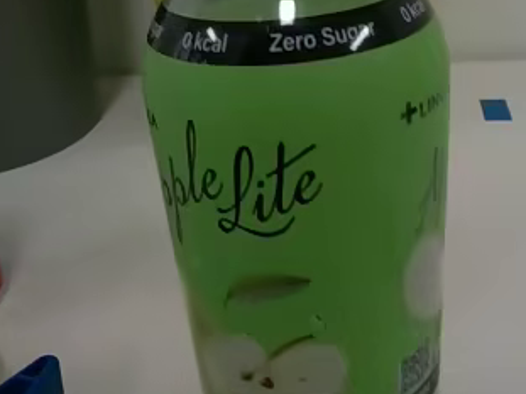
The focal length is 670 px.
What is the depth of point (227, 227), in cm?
12.3
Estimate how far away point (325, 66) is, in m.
0.108
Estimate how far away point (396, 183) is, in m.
0.121
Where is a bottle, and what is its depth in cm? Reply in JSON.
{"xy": [296, 109], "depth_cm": 11.0}
